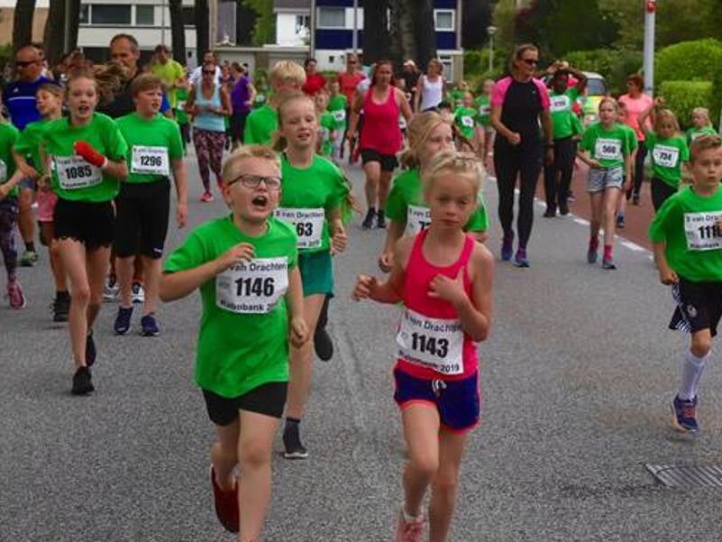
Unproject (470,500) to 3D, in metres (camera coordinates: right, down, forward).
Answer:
(0.46, 0.95, 7.28)

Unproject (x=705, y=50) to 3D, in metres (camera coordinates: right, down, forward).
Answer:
(8.56, -5.47, 43.63)

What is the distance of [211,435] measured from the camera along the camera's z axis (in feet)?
28.2

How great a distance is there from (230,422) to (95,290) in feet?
13.0

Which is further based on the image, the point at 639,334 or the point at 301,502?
the point at 639,334

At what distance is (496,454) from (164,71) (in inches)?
732

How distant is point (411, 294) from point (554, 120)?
16.1 m

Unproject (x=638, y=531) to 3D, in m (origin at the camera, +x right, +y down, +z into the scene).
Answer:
(1.07, 1.01, 6.78)

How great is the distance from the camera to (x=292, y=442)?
26.5ft

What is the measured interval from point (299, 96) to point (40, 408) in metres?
2.28

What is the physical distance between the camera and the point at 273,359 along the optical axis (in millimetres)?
6217

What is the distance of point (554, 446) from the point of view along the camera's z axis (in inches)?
331

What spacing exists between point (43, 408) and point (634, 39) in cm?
6166

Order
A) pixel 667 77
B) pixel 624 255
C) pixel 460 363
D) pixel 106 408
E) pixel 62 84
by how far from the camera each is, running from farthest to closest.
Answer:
pixel 667 77 > pixel 624 255 > pixel 62 84 > pixel 106 408 > pixel 460 363

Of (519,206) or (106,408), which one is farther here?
(519,206)

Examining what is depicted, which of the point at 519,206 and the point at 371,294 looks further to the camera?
the point at 519,206

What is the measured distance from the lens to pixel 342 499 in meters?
7.21

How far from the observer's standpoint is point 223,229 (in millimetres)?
6221

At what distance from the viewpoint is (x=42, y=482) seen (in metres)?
7.55

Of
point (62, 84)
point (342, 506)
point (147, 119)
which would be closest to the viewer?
point (342, 506)

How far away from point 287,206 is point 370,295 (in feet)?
7.40

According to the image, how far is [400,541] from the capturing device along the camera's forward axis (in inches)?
240

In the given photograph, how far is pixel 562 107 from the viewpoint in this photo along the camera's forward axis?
857 inches
